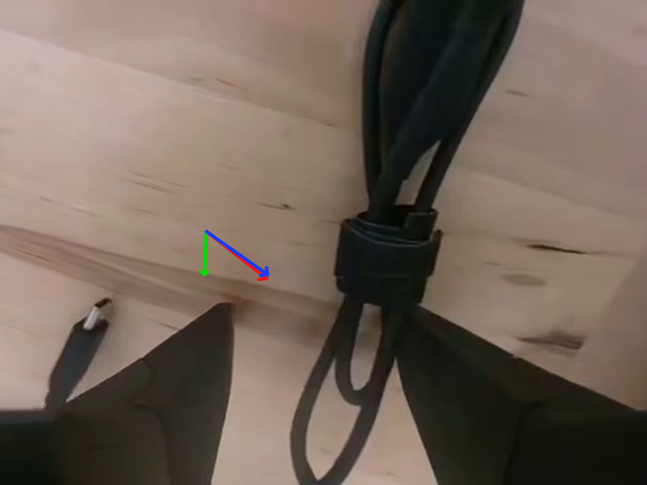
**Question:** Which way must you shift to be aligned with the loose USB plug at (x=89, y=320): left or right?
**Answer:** left

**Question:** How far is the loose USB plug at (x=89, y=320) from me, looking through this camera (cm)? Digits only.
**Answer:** 10.8

